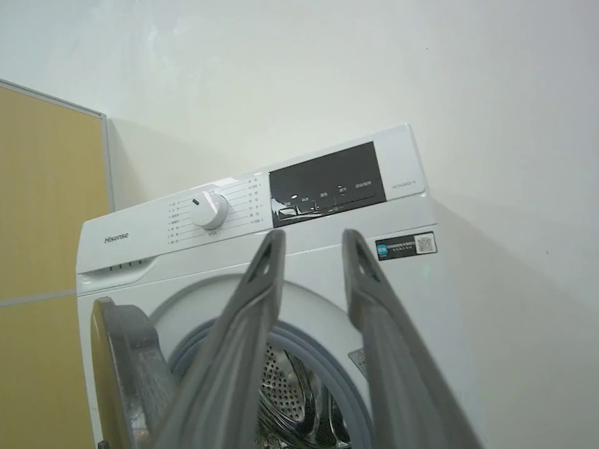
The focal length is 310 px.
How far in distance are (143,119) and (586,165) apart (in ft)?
3.267

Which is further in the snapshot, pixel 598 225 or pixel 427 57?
pixel 427 57

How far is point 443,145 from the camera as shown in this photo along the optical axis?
0.555 meters

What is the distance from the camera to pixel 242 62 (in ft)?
2.367

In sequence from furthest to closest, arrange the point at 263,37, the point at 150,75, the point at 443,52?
the point at 150,75
the point at 263,37
the point at 443,52

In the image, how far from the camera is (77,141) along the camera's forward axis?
816 mm

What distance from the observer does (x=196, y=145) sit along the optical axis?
0.759 metres

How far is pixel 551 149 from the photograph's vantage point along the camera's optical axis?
0.490m

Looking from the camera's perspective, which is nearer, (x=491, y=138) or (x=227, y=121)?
(x=491, y=138)

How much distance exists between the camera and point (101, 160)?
876 mm

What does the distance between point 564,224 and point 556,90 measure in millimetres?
230

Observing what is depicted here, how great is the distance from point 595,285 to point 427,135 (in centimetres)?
37.4

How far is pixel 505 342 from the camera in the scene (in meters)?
0.518

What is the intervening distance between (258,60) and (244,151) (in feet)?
0.722

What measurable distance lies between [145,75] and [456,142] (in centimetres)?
83.9

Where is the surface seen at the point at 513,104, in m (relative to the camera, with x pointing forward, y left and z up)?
(0.512, -0.376, 0.211)

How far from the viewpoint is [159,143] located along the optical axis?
0.822 metres

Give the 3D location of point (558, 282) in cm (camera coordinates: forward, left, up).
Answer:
(48.5, -43.6, -9.8)

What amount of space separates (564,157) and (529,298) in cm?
24.7

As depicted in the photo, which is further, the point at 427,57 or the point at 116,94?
the point at 116,94

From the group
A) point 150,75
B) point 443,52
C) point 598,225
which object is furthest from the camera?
point 150,75

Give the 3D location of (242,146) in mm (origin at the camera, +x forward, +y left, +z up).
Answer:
(705, 130, 180)

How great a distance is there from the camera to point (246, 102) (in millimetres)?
715
